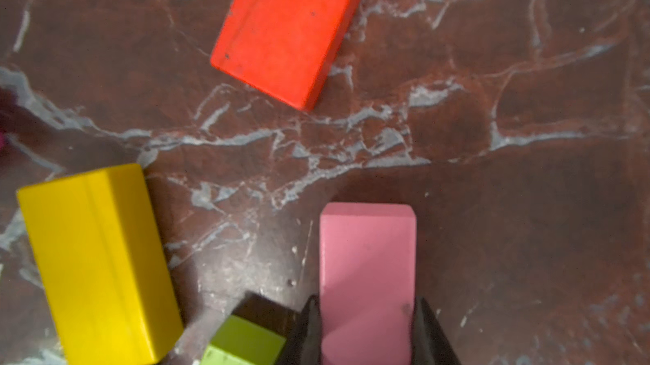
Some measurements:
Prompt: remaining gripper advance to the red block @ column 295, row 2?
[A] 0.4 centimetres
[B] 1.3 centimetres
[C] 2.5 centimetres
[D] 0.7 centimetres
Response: C

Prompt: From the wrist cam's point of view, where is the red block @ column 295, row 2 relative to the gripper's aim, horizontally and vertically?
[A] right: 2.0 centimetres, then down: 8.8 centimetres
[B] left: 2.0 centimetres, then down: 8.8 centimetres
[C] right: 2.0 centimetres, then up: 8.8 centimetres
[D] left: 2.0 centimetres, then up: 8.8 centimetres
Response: D

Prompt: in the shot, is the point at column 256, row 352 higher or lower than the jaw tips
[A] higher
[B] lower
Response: B

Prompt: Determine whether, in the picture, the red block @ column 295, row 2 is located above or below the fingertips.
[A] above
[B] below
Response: A

